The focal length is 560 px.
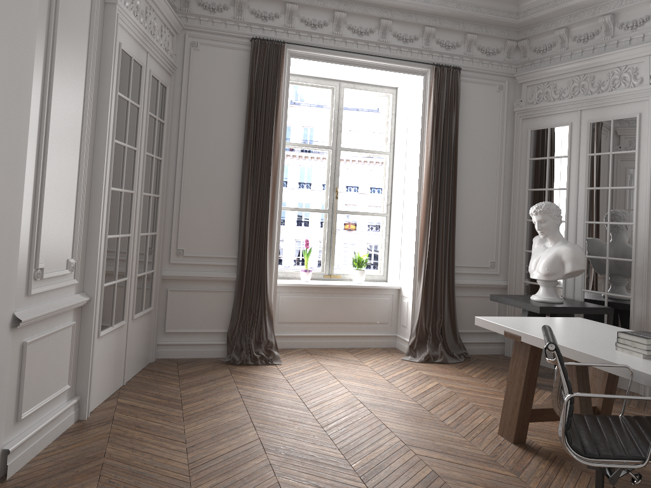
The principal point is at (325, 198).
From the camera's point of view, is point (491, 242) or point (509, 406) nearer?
point (509, 406)

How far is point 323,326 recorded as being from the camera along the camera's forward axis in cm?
609

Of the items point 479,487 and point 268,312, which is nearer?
point 479,487

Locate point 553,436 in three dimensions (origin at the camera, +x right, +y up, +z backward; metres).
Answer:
(1.54, -1.61, -3.81)

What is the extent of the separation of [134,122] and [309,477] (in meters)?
2.80

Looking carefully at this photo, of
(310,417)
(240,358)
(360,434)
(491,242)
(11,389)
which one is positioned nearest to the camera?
(11,389)

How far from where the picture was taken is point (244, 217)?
541 centimetres

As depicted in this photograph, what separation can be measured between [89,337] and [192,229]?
1.87m

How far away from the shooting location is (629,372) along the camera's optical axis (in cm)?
269

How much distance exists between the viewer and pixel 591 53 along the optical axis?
563 centimetres

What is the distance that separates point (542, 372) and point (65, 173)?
4711mm

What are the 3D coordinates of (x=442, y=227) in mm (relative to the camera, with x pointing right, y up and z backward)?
(1235, -311, -5951)

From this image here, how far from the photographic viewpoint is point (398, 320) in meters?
6.30

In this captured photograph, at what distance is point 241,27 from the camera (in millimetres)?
5543

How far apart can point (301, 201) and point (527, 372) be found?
612cm

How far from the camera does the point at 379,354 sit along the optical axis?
594 centimetres

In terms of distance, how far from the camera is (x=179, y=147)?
17.6 feet

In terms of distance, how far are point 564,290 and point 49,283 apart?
4697 mm

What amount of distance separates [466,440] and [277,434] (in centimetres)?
122

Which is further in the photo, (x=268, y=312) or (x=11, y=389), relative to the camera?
(x=268, y=312)

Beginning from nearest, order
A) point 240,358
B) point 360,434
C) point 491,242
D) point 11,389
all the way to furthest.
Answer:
point 11,389 < point 360,434 < point 240,358 < point 491,242

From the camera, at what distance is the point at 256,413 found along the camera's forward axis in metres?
3.92

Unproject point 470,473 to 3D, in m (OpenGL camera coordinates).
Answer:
(0.81, -1.54, -3.14)
